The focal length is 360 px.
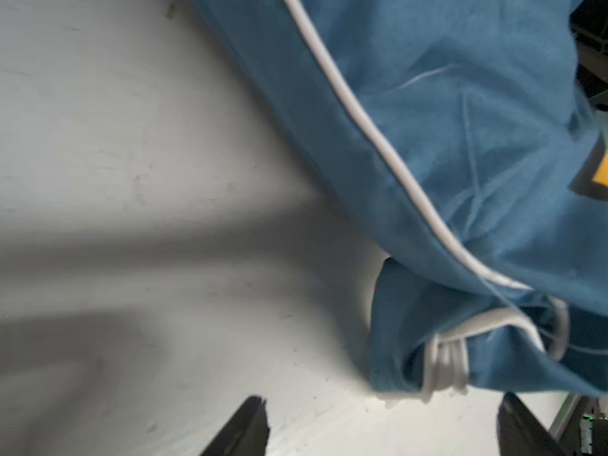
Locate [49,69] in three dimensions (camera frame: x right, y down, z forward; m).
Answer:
(-0.068, -0.041, 0.114)

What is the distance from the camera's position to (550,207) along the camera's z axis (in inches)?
3.26

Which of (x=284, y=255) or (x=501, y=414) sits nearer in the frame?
(x=501, y=414)

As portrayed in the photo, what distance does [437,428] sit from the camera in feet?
0.70

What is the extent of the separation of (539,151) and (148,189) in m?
0.12

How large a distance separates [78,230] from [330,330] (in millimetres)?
103

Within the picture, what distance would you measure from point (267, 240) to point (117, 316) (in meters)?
0.06

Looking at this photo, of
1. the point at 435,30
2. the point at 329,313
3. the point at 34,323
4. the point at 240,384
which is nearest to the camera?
the point at 435,30

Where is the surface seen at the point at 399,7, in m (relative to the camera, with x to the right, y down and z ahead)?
(0.020, -0.043, 0.070)

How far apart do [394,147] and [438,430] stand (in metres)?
0.20

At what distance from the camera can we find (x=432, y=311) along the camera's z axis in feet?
0.31

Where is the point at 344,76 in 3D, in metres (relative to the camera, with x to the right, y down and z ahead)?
(0.009, -0.030, 0.075)

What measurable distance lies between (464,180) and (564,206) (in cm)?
3.3

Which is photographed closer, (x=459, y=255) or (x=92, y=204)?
(x=459, y=255)

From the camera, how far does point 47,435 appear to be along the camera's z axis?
0.364 ft

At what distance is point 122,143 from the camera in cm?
12.4

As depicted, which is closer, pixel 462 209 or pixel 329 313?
pixel 462 209

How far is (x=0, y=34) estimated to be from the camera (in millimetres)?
109

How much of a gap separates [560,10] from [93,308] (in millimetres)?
152

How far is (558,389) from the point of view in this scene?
8.3cm

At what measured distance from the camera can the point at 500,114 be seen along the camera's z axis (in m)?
0.08

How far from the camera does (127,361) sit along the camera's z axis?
123 millimetres

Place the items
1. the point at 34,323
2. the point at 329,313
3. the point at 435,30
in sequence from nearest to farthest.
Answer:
the point at 435,30 → the point at 34,323 → the point at 329,313
